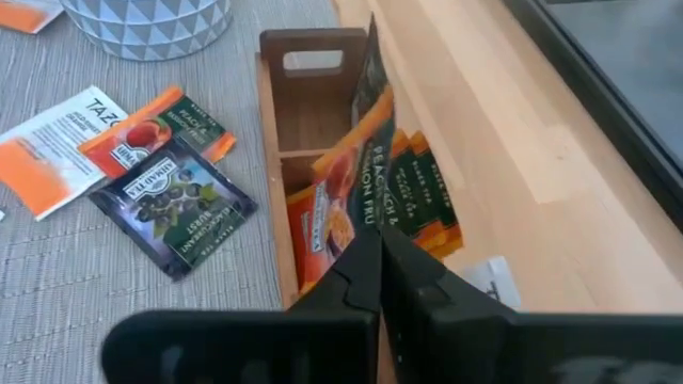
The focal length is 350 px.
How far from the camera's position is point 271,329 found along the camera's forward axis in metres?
0.034

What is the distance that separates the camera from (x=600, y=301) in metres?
0.219

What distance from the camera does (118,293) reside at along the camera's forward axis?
0.617ft

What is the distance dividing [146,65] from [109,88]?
3.3 centimetres

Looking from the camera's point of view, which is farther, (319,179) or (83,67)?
(83,67)

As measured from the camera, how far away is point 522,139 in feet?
0.916

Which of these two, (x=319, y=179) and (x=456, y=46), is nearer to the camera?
(x=319, y=179)

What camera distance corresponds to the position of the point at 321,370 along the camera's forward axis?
0.115 feet

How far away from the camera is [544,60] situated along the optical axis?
33.2cm

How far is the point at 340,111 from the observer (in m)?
0.261

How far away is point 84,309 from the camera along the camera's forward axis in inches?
7.18

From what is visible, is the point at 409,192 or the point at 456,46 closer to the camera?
the point at 409,192

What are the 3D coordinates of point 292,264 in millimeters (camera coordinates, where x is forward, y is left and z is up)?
(159, 22, -34)

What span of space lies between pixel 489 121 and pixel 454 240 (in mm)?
170

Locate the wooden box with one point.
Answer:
(280, 228)

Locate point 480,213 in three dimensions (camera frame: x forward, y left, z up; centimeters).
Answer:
(24.1, -9.8, -1.6)

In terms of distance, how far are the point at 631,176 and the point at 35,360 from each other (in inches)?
16.00

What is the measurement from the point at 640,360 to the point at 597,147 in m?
0.313
